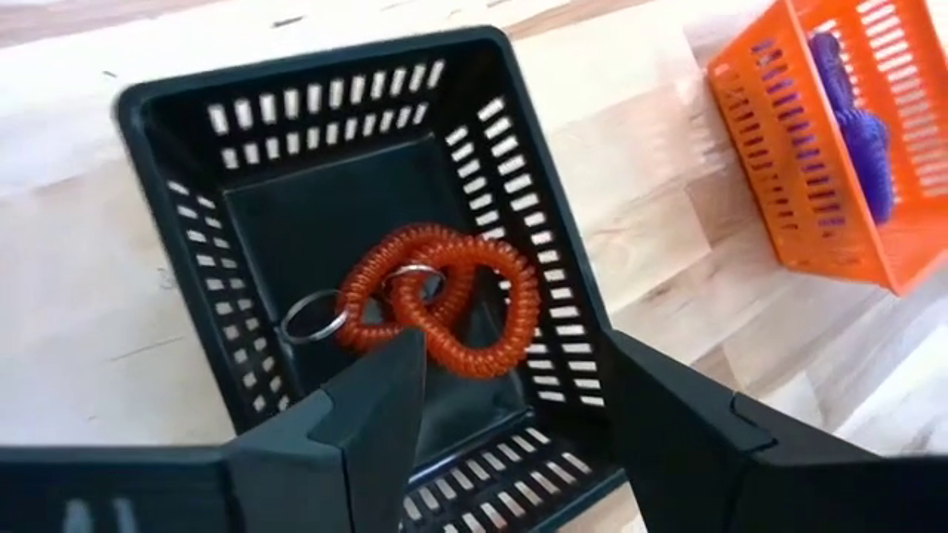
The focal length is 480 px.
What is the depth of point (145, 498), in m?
0.035
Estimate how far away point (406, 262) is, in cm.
17.9
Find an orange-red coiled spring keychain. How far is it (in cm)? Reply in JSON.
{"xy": [425, 249], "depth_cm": 17.9}
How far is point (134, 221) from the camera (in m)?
0.161
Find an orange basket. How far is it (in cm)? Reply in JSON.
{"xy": [831, 243], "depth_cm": 23.9}
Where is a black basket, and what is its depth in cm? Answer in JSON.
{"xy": [304, 153], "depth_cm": 17.5}
